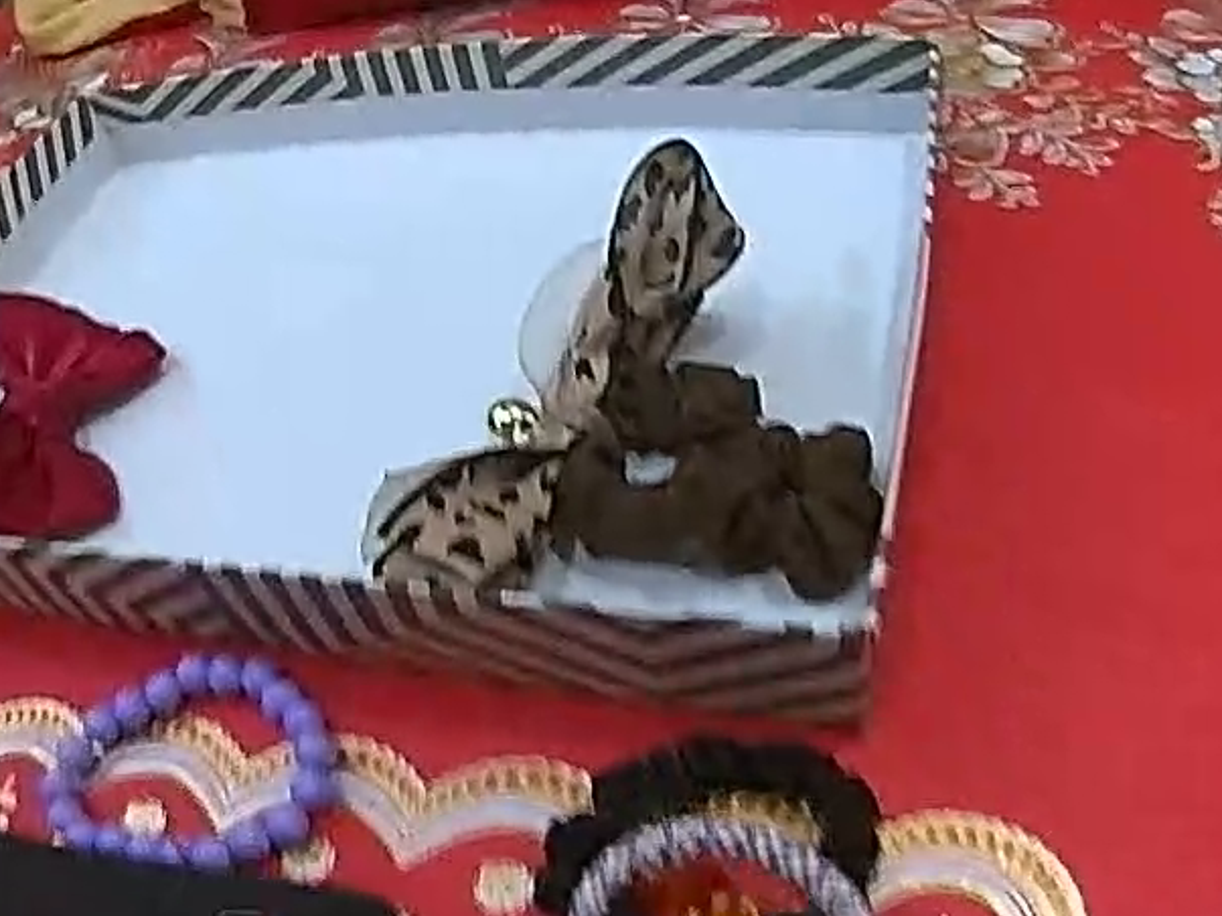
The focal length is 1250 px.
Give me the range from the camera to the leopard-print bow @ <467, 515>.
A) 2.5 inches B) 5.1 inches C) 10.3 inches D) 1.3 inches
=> C
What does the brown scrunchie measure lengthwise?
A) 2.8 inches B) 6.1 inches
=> A
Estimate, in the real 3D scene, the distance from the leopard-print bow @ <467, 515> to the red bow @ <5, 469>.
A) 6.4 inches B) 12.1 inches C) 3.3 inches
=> A
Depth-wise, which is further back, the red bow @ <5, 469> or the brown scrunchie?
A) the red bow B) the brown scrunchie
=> A
